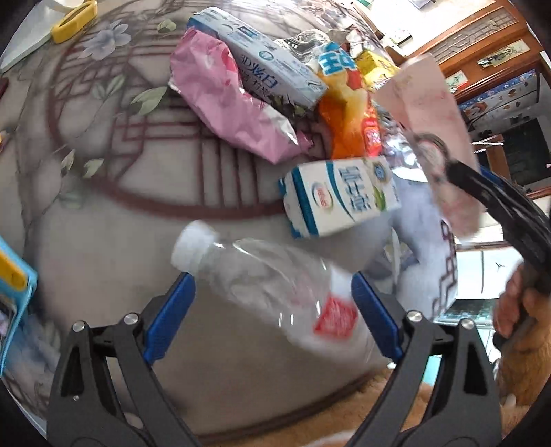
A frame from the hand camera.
narrower than 3 centimeters, the milk carton located at column 330, row 196? Yes or no?
No.
how far away is the pink wrapper located at column 205, row 75 from the camera in this shot
12.8 centimeters.
